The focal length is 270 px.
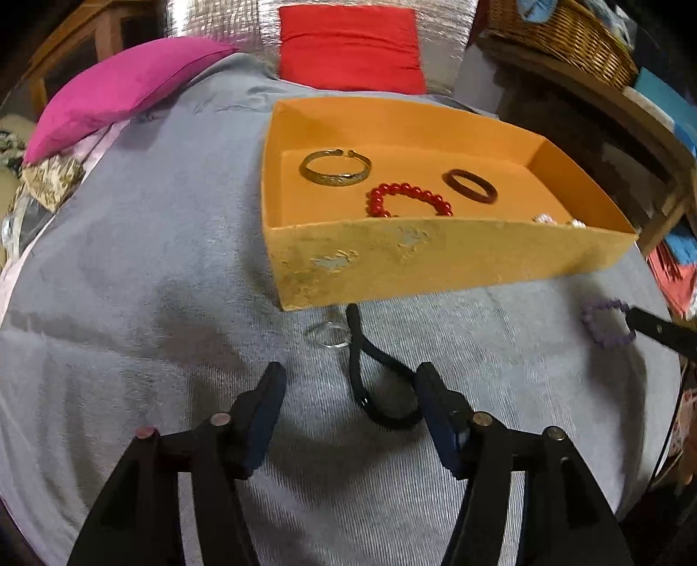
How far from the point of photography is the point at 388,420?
12.1 cm

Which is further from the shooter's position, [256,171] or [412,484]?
[256,171]

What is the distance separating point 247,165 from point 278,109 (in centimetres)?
6.8

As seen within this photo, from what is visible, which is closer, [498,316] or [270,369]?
[270,369]

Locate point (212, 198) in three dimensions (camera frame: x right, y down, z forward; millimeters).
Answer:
(-122, -90, 205)

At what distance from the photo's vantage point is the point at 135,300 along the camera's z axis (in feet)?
0.475

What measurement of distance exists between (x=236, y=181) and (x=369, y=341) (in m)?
0.193

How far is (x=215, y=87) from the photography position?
32.0cm

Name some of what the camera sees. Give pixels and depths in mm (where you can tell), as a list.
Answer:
- dark red ring (469, 185)
- gold bangle (336, 168)
- red bead bracelet (407, 200)
- orange box (436, 257): 130 mm
- small clear ring (329, 335)

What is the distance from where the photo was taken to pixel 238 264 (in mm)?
167

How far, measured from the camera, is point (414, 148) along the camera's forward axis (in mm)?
267

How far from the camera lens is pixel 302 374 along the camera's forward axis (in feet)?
0.434

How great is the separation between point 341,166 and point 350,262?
15.3cm

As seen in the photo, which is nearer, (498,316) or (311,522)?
(311,522)

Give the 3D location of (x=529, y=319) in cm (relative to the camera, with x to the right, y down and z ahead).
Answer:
(12.7, 1.4, 15.6)

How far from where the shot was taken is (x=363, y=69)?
0.497 meters

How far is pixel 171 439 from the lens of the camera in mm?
66

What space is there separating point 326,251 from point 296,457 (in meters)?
0.097
